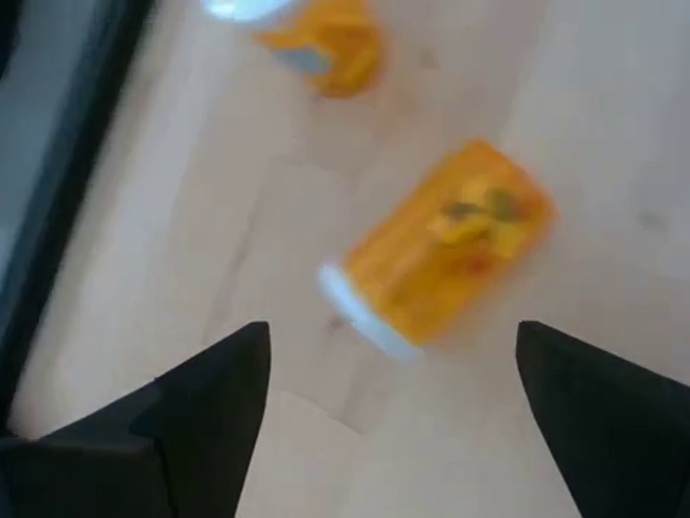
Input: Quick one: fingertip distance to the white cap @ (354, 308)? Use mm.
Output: 35 millimetres.
